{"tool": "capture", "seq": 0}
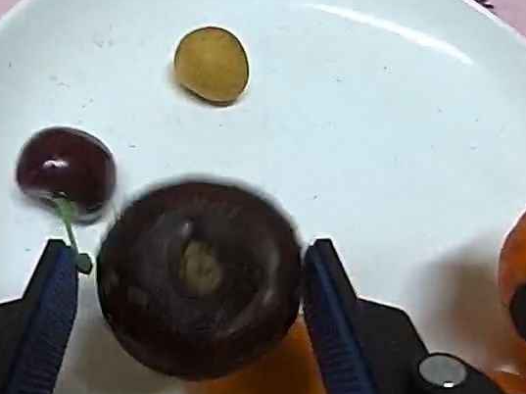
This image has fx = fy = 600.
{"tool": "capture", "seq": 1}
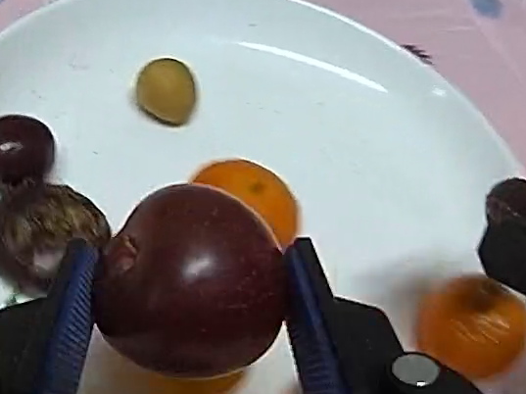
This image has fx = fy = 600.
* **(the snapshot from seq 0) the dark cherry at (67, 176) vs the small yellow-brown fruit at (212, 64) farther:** the small yellow-brown fruit
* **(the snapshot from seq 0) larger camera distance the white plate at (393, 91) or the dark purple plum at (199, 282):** the white plate
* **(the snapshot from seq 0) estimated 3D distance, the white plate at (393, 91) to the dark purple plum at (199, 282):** 159 millimeters
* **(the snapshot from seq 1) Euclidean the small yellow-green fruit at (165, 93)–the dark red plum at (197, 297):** 155 millimeters
